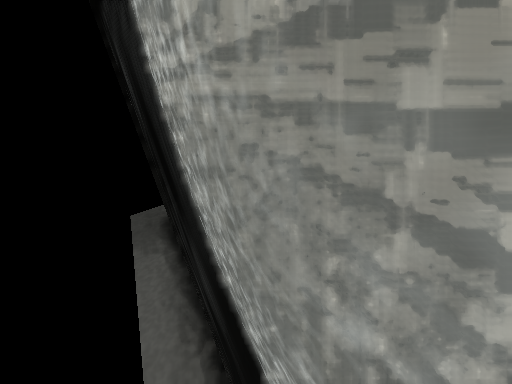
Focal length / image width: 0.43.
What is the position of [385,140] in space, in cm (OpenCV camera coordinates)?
(6.2, -2.5, 11.0)

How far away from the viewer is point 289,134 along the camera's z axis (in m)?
0.179

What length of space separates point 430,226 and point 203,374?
151.6 cm

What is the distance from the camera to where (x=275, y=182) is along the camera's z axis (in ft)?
0.741

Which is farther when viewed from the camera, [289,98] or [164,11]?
[164,11]

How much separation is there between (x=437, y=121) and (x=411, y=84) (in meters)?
0.018

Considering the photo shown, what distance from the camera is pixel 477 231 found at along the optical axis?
0.089 metres

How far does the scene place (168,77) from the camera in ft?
1.713

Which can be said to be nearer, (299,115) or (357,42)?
(357,42)

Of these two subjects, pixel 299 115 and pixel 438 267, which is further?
pixel 299 115

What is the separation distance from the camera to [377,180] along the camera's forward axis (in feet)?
0.399

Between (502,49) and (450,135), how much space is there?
0.091ft

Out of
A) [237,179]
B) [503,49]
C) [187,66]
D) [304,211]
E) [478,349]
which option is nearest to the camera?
[503,49]

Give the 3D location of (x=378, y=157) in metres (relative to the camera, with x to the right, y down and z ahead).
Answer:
(0.062, -0.017, 0.117)

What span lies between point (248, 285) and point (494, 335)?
1.431 ft

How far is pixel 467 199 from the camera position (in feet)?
0.291

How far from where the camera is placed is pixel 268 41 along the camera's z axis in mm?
164

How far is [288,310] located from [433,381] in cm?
20.0

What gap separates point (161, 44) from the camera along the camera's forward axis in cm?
47.5

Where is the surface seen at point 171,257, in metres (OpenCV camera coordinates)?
(-0.754, 0.585, 2.066)

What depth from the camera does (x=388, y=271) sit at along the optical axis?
0.135m

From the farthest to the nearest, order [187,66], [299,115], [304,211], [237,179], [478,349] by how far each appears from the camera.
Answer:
1. [187,66]
2. [237,179]
3. [304,211]
4. [299,115]
5. [478,349]

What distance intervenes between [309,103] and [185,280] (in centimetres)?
191.7
